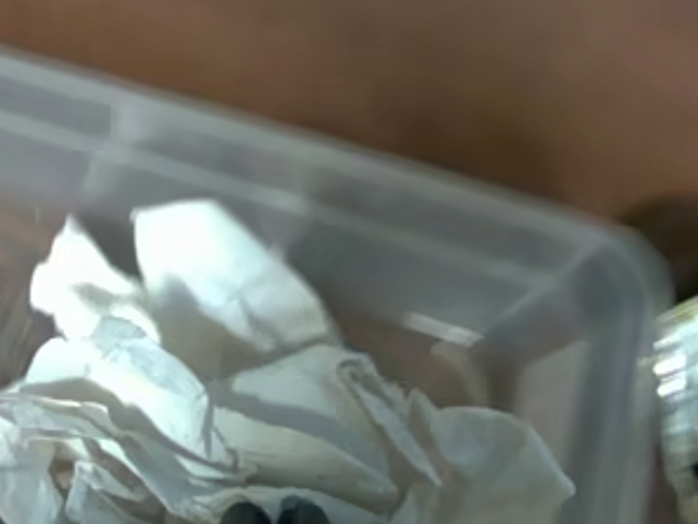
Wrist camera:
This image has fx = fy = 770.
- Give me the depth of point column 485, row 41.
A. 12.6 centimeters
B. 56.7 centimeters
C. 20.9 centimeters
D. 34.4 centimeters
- D
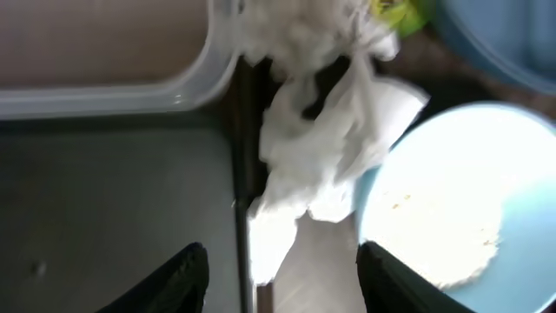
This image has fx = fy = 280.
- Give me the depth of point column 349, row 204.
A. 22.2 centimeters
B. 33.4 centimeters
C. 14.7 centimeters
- C
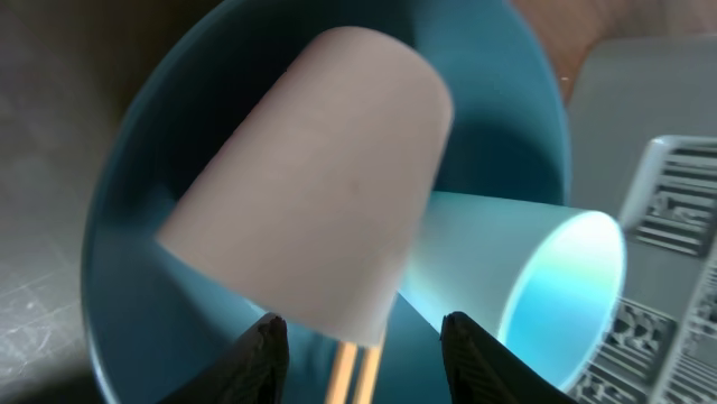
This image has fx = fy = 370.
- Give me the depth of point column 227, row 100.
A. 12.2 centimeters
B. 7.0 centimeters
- A
